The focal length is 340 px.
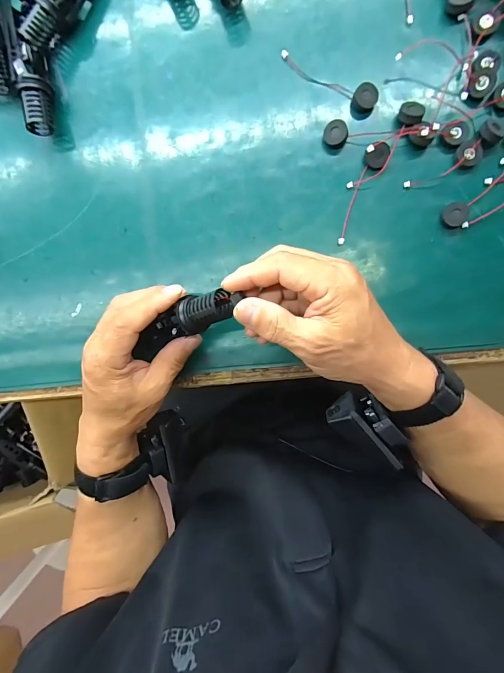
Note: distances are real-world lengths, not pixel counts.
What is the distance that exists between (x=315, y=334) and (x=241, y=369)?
0.128 meters

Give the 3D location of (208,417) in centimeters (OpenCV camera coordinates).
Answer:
(-6.5, 12.0, 50.6)

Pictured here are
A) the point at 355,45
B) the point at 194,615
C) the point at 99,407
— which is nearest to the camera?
the point at 194,615

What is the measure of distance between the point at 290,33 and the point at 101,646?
1.639 feet

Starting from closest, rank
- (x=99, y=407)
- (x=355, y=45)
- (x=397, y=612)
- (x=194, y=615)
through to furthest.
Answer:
(x=397, y=612) < (x=194, y=615) < (x=99, y=407) < (x=355, y=45)

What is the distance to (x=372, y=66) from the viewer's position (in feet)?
0.994

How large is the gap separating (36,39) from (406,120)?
335mm

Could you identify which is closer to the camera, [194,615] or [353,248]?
[194,615]

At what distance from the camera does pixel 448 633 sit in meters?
0.181

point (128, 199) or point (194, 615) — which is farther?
point (128, 199)

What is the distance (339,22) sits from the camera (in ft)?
0.990

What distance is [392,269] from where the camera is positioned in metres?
0.315

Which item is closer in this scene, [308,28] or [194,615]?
[194,615]

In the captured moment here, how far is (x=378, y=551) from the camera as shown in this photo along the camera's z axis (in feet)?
0.758

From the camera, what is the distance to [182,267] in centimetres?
33.2

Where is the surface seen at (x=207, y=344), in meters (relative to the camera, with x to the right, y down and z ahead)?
(-0.044, 0.008, 0.332)

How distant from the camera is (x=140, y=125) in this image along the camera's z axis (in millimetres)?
324

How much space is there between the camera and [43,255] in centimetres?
34.2

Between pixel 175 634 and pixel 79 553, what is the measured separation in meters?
0.150

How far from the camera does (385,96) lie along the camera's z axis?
30.6 cm

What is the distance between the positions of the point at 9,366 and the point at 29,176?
0.628ft

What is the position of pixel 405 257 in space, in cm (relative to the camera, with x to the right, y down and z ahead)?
(14.0, -7.2, 31.2)

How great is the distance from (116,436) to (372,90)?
1.211ft
